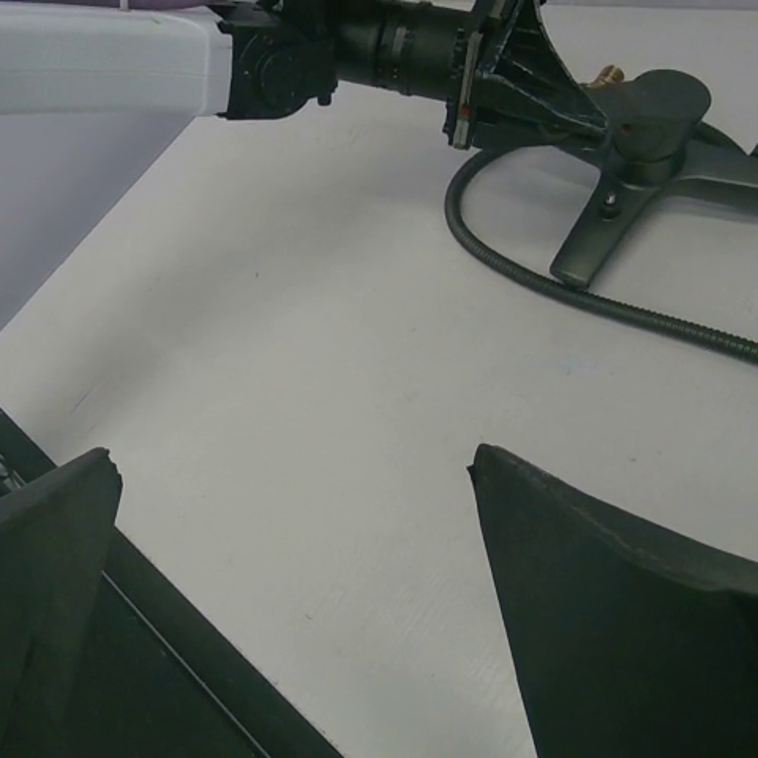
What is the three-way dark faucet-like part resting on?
It's resting on the white surface.
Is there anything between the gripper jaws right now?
No, the jaws are open and holding nothing.
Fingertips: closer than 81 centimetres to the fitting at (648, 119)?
yes
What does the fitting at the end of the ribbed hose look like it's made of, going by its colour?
Brass or similar metal
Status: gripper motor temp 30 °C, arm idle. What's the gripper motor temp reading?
30 °C
